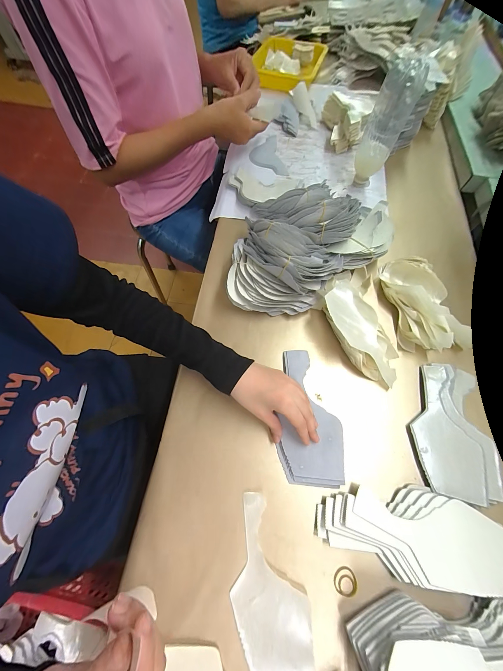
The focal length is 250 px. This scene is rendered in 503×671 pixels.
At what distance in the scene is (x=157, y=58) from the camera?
1.470 ft

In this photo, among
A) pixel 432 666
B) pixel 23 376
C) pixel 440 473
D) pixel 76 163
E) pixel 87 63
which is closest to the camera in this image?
pixel 23 376

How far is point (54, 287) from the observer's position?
0.26 m

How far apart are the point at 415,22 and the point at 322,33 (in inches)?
9.42

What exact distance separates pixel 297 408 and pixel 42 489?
0.27 m

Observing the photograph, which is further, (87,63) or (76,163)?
(76,163)

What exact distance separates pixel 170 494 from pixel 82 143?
61.3 cm

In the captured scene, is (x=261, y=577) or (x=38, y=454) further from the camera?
(x=261, y=577)

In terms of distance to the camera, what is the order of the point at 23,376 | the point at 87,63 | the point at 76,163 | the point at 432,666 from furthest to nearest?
the point at 76,163, the point at 87,63, the point at 432,666, the point at 23,376

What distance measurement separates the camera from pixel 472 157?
530mm

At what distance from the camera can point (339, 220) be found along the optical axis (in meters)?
0.41

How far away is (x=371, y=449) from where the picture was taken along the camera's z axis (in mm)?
362

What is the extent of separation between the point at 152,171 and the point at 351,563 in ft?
2.60

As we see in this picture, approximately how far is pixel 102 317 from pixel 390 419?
43.9cm

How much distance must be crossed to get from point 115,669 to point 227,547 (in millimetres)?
184

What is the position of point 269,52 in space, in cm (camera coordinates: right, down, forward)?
(4.4, -70.8, 62.2)

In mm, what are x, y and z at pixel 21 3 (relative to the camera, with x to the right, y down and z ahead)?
(-316, -454, 341)

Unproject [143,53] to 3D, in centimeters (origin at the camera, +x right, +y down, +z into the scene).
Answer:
(-18.9, -49.0, 43.3)

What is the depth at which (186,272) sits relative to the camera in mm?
1258

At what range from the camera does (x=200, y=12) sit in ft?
2.67

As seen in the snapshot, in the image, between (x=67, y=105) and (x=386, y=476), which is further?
(x=67, y=105)

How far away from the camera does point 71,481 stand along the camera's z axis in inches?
11.86

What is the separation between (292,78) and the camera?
0.61m
